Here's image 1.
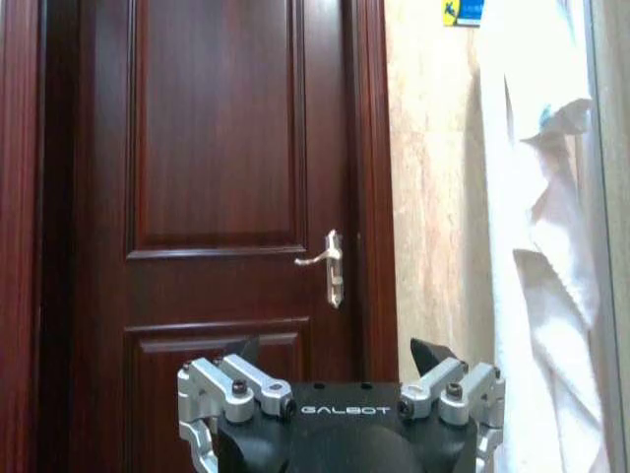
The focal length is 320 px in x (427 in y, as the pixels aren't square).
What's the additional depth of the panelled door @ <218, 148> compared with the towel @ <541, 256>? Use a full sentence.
The offset in depth of the panelled door @ <218, 148> relative to the towel @ <541, 256> is 16.4 cm.
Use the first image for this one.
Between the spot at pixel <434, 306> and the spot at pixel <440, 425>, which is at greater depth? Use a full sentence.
Of the spot at pixel <434, 306> and the spot at pixel <440, 425>, the more distant from the viewpoint is the spot at pixel <434, 306>.
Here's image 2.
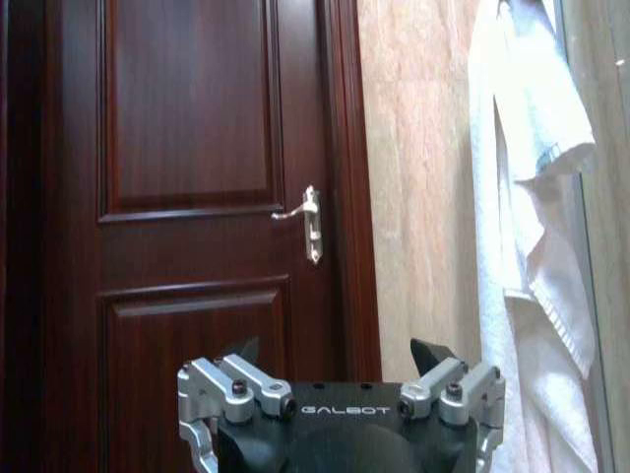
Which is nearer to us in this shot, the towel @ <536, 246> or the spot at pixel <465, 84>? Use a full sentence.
Of the spot at pixel <465, 84> and the towel @ <536, 246>, the one nearer the lens is the towel @ <536, 246>.
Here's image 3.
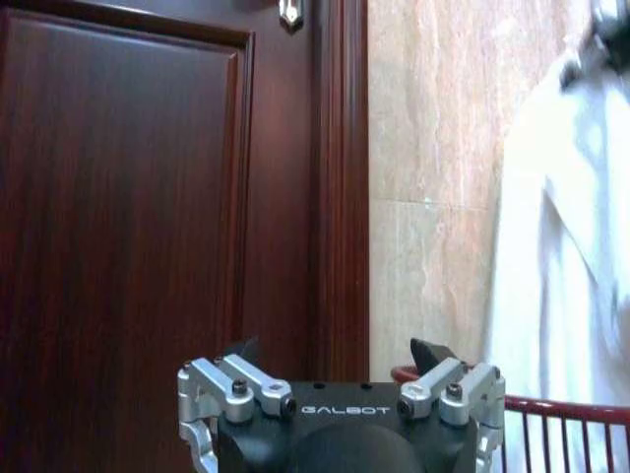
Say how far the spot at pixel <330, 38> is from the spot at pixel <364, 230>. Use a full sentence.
The spot at pixel <364, 230> lies at a distance from the spot at pixel <330, 38> of about 25.0 cm.
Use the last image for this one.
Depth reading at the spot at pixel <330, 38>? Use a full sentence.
Looking through the camera, the spot at pixel <330, 38> is about 53.7 cm away.
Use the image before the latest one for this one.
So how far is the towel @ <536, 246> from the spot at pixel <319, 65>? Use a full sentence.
The vector from the towel @ <536, 246> to the spot at pixel <319, 65> has a length of 58.6 cm.
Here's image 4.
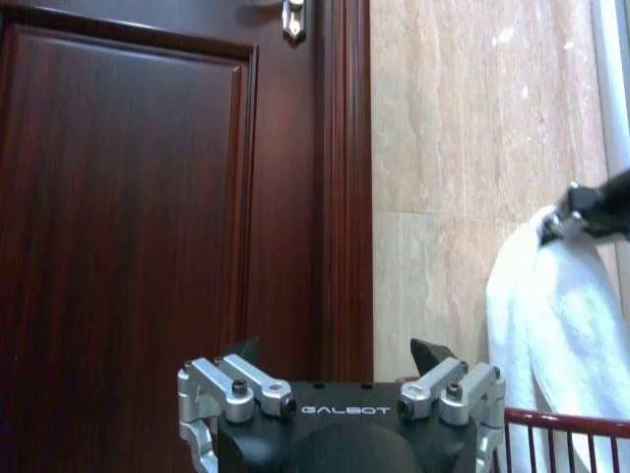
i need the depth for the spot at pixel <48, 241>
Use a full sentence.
Measured from the camera, the spot at pixel <48, 241> is 50.0 cm away.
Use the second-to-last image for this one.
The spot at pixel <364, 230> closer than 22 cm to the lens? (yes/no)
no
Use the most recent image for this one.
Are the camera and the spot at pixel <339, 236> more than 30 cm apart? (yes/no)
yes
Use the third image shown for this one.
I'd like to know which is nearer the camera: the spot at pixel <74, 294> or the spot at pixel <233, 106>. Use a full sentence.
Of the spot at pixel <74, 294> and the spot at pixel <233, 106>, the lower depth value goes to the spot at pixel <74, 294>.
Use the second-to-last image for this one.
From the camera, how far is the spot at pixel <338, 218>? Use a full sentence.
As far as I can tell, the spot at pixel <338, 218> is 49.0 cm from the camera.
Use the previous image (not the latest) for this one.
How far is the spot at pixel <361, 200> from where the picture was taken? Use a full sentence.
From the lens, the spot at pixel <361, 200> is about 49.2 cm away.
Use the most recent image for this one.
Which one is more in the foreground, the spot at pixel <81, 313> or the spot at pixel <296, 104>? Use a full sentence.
Of the spot at pixel <81, 313> and the spot at pixel <296, 104>, the lower depth value goes to the spot at pixel <81, 313>.
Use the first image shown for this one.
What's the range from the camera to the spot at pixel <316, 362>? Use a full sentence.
The camera sees the spot at pixel <316, 362> at a depth of 78.6 cm.
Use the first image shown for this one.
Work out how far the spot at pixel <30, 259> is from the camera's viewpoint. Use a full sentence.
Looking through the camera, the spot at pixel <30, 259> is about 61.7 cm away.
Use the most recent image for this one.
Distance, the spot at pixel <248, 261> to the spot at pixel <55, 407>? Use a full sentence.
The distance of the spot at pixel <248, 261> from the spot at pixel <55, 407> is about 32.0 cm.
